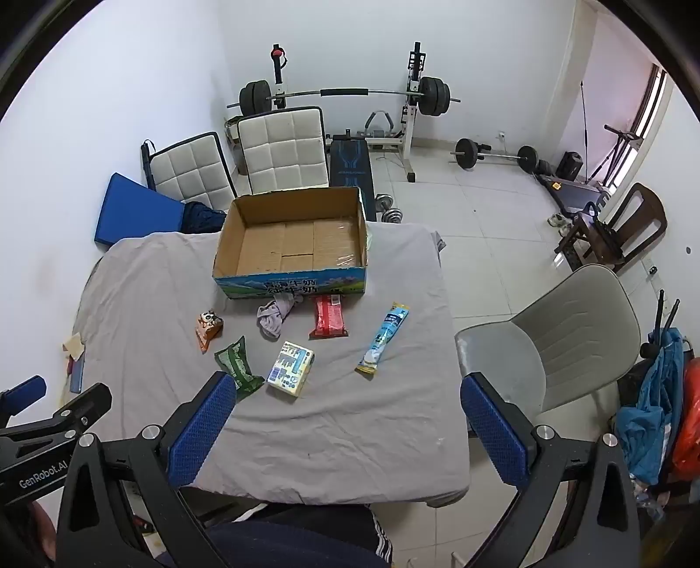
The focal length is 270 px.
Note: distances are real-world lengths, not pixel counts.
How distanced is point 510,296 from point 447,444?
4.122 ft

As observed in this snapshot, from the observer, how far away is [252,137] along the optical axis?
986 mm

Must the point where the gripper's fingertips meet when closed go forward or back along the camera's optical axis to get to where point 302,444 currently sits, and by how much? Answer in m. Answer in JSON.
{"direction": "forward", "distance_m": 0.311}

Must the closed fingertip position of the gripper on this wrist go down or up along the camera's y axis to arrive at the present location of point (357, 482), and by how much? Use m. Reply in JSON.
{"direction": "down", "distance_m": 0.303}

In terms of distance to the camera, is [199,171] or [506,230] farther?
[506,230]

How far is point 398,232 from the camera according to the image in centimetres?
69.5

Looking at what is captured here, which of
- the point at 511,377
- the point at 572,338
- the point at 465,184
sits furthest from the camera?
the point at 465,184

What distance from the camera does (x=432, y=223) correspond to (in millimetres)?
1656

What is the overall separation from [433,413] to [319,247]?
0.46 m

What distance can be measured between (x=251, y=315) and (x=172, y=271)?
306 mm

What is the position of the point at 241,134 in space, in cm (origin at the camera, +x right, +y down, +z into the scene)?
(-47.7, -71.1, 96.1)

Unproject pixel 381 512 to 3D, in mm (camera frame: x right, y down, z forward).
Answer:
(134, 915, 849)

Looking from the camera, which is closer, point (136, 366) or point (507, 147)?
point (136, 366)

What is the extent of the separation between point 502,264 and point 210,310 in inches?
63.72

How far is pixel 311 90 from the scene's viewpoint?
5.351ft

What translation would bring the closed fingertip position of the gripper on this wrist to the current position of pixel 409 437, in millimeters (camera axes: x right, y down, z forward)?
(111, 231, 316)

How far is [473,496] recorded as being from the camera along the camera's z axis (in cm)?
85.0

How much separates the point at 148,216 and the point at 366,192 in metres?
1.24

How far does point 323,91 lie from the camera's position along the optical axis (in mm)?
1432

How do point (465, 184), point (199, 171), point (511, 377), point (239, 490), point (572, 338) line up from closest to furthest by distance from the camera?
point (239, 490) → point (572, 338) → point (511, 377) → point (199, 171) → point (465, 184)

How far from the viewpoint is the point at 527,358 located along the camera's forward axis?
787mm

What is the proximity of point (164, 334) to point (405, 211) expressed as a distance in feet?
5.17

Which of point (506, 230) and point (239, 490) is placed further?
point (506, 230)

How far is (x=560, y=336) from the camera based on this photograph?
0.69m

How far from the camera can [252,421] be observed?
0.46 meters

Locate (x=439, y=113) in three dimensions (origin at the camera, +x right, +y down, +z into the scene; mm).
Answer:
(622, -1270, 1482)

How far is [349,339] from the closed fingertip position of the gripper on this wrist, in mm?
422
